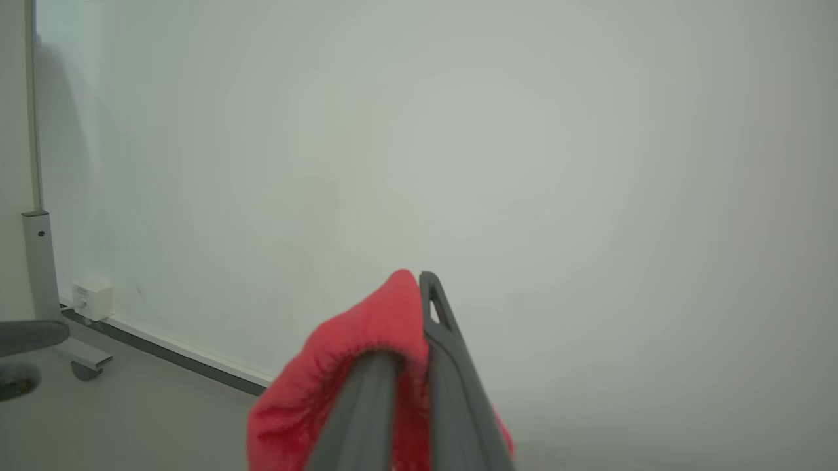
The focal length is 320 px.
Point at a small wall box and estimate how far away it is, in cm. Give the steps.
Pixel: (92, 299)
Edges: (92, 275), (93, 320)
Size in the image = √((93 − 92)² + (320 − 275)²) = 45 px
Actual size ≈ 12.1 cm
Distance = focal length × actual size ÷ size in the image = 320 × 12.1 ÷ 45 = 86.0 cm
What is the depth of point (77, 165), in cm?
76.2
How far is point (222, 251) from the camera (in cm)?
72.8
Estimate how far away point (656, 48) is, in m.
0.468
